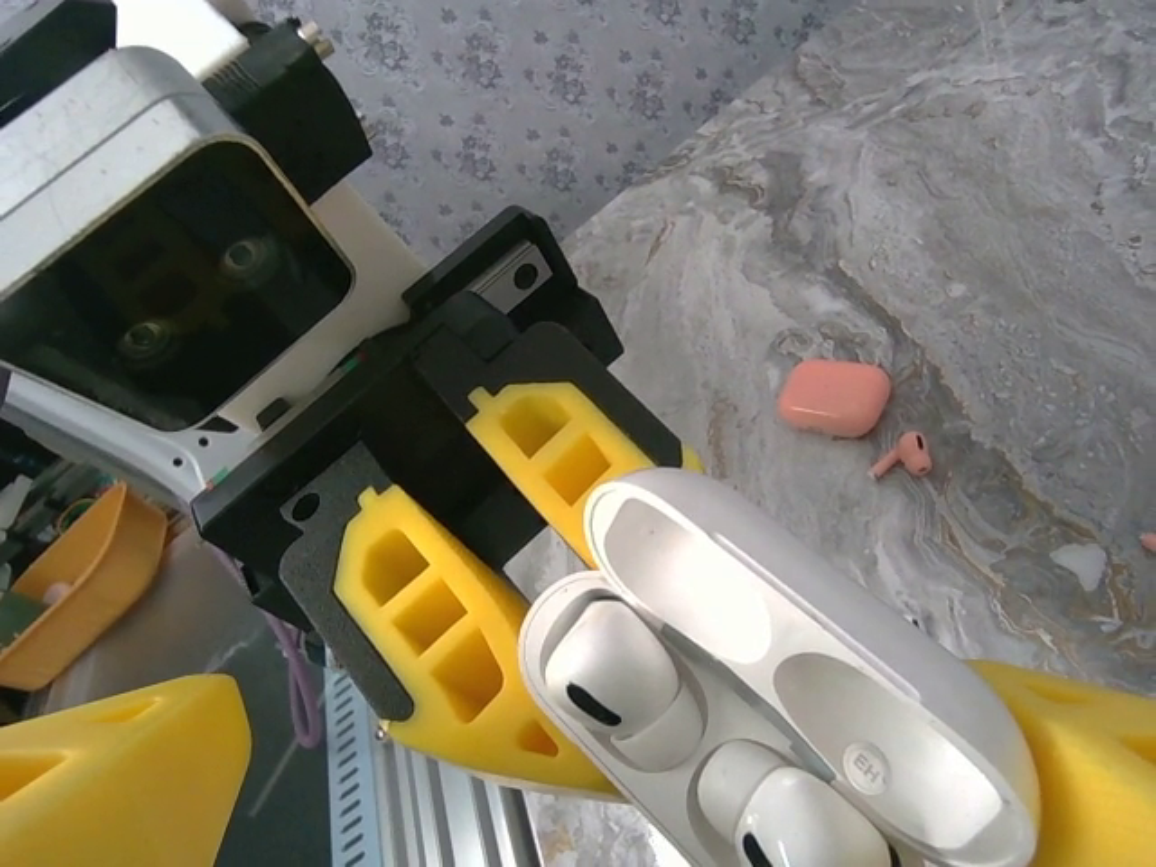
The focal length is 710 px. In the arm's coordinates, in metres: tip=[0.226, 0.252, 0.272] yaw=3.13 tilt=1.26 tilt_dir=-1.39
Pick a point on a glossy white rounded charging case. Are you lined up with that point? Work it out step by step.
Glossy white rounded charging case: pixel (801, 667)
Where the gripper would land if it went straight down: (589, 700)
Offset right in the picture ~ 0.030 m
Offset up in the picture ~ -0.005 m (as if seen from straight overhead; perspective puts the point's pixel above the landing spot)
Picture right, in the arm's axes = (cos(yaw), sin(yaw)) = (cos(3.13), sin(3.13)) = (-1.000, 0.012)
Picture up, in the arm's axes = (-sin(yaw), cos(yaw)) = (-0.012, -1.000)
Move = offset right * picture right + offset up * picture up = 0.030 * (-1.000, 0.012) + (-0.005) * (-0.012, -1.000) = (-0.030, 0.005) m
Target = tip + move = (0.226, 0.252) + (-0.030, 0.005) = (0.196, 0.257) m
Distance to move = sqrt((-0.030)**2 + 0.005**2) = 0.030 m
Lined up (within 0.02 m)? 0.030 >= 0.02, so no
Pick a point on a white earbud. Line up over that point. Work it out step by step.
White earbud: pixel (784, 820)
Where the gripper would land if it went straight down: (589, 700)
Offset right in the picture ~ 0.021 m
Offset up in the picture ~ -0.016 m
Picture right, in the arm's axes = (cos(yaw), sin(yaw)) = (cos(3.13), sin(3.13)) = (-1.000, 0.012)
Picture up, in the arm's axes = (-sin(yaw), cos(yaw)) = (-0.012, -1.000)
Move = offset right * picture right + offset up * picture up = 0.021 * (-1.000, 0.012) + (-0.016) * (-0.012, -1.000) = (-0.021, 0.016) m
Target = tip + move = (0.226, 0.252) + (-0.021, 0.016) = (0.205, 0.268) m
Distance to move = sqrt((-0.021)**2 + 0.016**2) = 0.026 m
Lined up already (within 0.02 m)? 0.026 >= 0.02, so no
